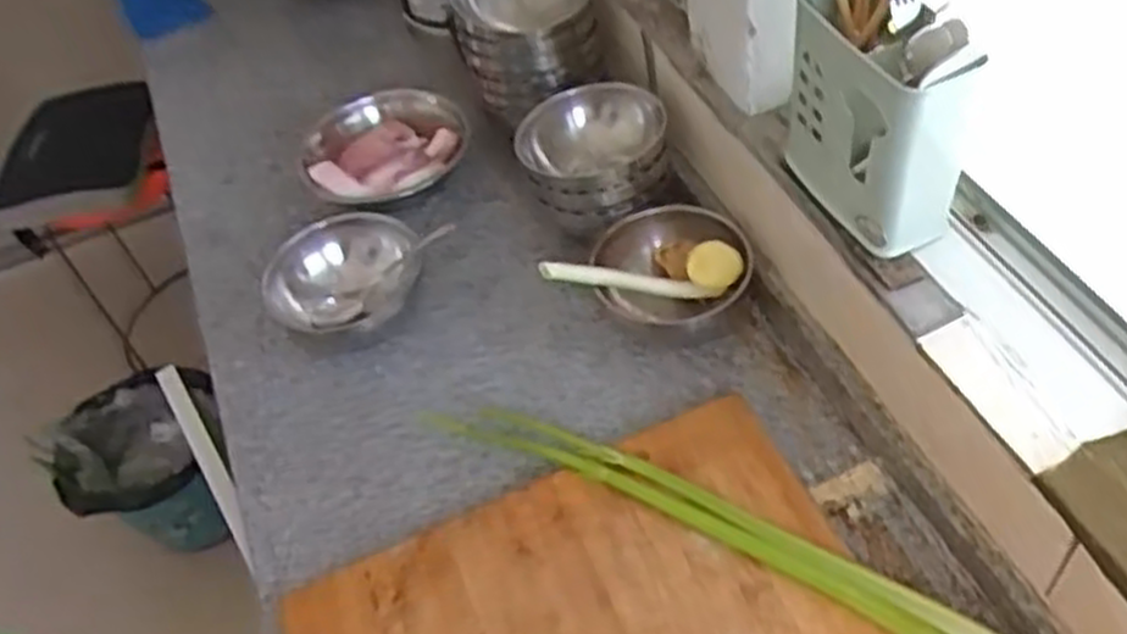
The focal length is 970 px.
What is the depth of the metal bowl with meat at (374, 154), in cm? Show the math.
Edge pixels: (301, 174), (466, 119)
Actual span ≈ 19.0 cm
Span in the image = sqrt((466 - 301)^2 + (174 - 119)^2) = 174 px
Distance = focal length * actual span / span in the image = 970 * 19.0 / 174 = 105.9 cm
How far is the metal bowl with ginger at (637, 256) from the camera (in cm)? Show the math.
Edge pixels: (588, 259), (754, 259)
Actual span ≈ 15.3 cm
Span in the image = 754 - 588 = 166 px
Distance = focal length * actual span / span in the image = 970 * 15.3 / 166 = 89.4 cm
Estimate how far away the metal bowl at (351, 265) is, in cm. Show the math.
Edge pixels: (262, 272), (420, 272)
Actual span ≈ 14.9 cm
Span in the image = 420 - 262 = 158 px
Distance = focal length * actual span / span in the image = 970 * 14.9 / 158 = 91.5 cm
